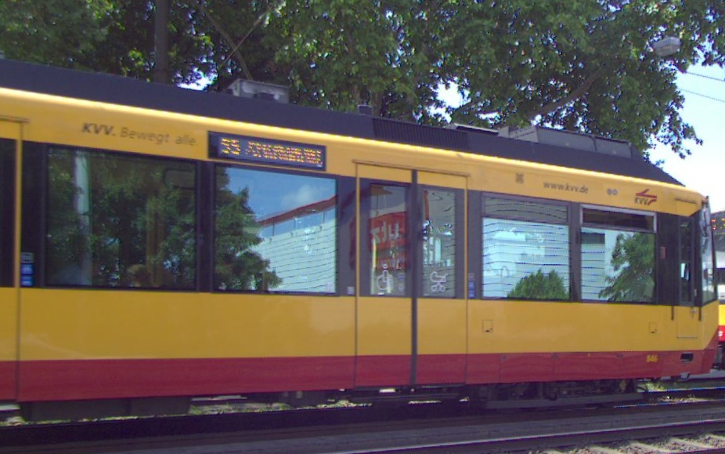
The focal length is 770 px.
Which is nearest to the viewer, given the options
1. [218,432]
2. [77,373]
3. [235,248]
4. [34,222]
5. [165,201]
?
[77,373]

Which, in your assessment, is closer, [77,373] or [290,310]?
[77,373]

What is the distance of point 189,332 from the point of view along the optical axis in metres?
8.04

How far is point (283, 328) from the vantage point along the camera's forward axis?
8513mm

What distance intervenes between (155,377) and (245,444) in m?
1.12

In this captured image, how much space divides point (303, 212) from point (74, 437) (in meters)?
3.30

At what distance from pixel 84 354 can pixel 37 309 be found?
59cm

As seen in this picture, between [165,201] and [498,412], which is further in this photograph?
[498,412]

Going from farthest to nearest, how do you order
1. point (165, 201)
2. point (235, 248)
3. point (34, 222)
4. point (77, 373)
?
point (235, 248)
point (34, 222)
point (165, 201)
point (77, 373)

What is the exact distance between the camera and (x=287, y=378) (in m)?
8.49

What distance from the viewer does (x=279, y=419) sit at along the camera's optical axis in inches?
405

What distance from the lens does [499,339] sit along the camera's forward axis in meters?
9.76

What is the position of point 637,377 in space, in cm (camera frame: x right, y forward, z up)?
(412, 1112, -215)

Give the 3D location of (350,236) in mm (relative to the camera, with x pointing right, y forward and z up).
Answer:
(-164, 11667, -148)

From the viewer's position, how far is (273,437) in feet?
26.9

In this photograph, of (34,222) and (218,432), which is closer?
(218,432)

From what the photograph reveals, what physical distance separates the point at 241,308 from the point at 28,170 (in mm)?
3334

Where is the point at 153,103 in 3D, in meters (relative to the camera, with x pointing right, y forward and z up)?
(-2.15, 8.34, 1.20)

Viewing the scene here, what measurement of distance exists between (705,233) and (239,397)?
25.4 feet

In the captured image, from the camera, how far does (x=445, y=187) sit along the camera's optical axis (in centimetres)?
972

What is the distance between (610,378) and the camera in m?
10.9

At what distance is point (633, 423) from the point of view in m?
9.42

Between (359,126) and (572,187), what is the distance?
129 inches
